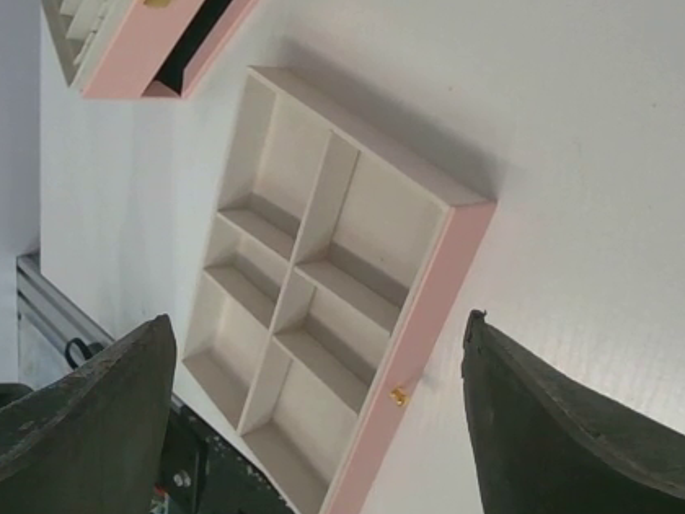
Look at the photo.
Out of the spot at pixel [310, 209] and the spot at pixel [304, 474], which is closer in? Answer: The spot at pixel [310, 209] is nearer the lens.
camera to the spot at pixel [583, 178] distance pls
(Unit: m) Answer: Its depth is about 0.285 m.
Which sits further from the lens, the spot at pixel [214, 336] or the spot at pixel [512, 247]? Answer: Probably the spot at pixel [214, 336].
